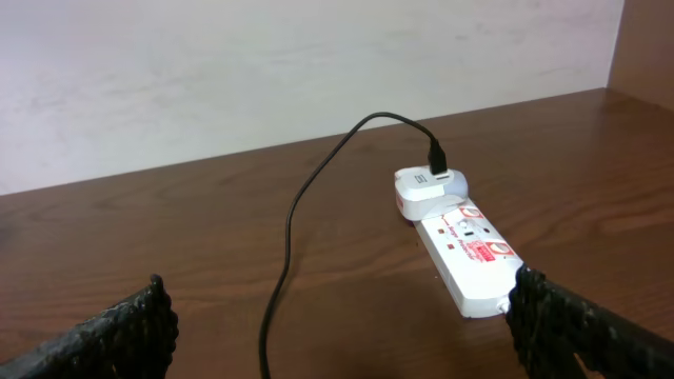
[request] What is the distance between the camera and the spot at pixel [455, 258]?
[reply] 289 millimetres
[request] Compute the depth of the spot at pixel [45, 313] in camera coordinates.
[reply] 349 millimetres
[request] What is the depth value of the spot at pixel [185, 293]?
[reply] 341 millimetres
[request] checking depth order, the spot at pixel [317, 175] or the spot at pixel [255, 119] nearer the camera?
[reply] the spot at pixel [317, 175]
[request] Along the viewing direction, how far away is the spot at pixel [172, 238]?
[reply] 426 millimetres
